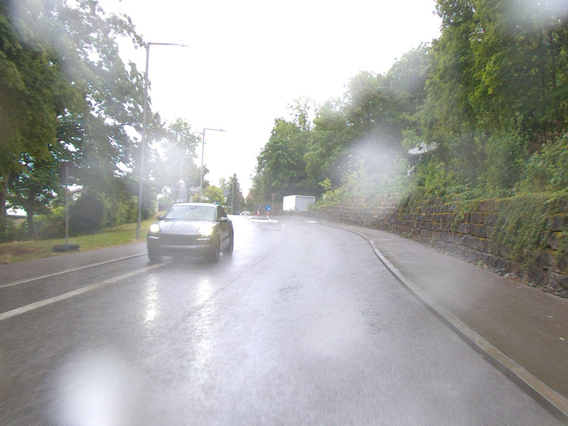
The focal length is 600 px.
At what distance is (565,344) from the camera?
6.75 meters

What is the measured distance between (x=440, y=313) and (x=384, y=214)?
36.5 meters

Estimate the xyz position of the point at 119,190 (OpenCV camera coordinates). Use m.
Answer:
(-8.62, -1.14, 31.97)

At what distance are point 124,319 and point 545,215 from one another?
8.81 meters

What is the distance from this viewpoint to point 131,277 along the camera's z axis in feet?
44.8

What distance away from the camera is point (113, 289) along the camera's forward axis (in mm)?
11661

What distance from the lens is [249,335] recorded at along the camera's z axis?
7.65m

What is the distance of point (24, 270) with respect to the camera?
13.8 meters

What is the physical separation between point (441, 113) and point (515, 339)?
2733cm

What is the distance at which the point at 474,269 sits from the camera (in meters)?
16.1

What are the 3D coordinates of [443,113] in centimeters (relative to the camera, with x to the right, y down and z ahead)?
(882, -522, 3261)

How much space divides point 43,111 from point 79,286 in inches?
186

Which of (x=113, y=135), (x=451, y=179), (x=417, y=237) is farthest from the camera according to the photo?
(x=113, y=135)

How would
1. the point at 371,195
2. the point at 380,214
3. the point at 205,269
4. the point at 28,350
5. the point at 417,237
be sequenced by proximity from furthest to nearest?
the point at 371,195 > the point at 380,214 > the point at 417,237 > the point at 205,269 > the point at 28,350

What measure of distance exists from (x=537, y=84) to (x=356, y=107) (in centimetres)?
4917

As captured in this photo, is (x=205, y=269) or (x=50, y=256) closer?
(x=205, y=269)

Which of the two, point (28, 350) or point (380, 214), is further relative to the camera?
point (380, 214)

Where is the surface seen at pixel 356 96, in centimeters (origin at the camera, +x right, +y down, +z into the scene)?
(933, -1443, 7724)

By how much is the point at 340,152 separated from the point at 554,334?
68888mm

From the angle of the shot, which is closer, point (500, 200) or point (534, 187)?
point (534, 187)

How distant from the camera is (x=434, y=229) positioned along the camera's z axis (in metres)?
25.6

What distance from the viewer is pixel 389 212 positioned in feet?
144

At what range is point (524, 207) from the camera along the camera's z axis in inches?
537
